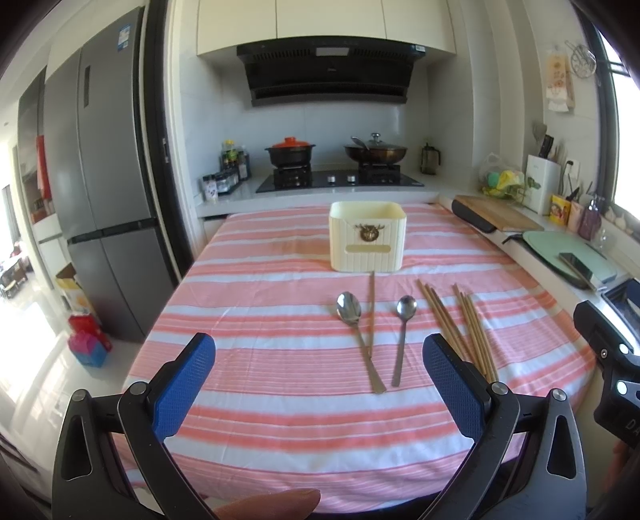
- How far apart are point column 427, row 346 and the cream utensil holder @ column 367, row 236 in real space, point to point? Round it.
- 0.40 metres.
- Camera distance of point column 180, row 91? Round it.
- 0.67 metres.
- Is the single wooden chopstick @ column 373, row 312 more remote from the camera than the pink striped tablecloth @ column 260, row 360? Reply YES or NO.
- YES.
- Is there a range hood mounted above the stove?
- Yes, a black range hood is mounted above the stove.
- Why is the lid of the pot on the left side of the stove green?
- It isn't green; it's orange-red.
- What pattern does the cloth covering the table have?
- Stripes
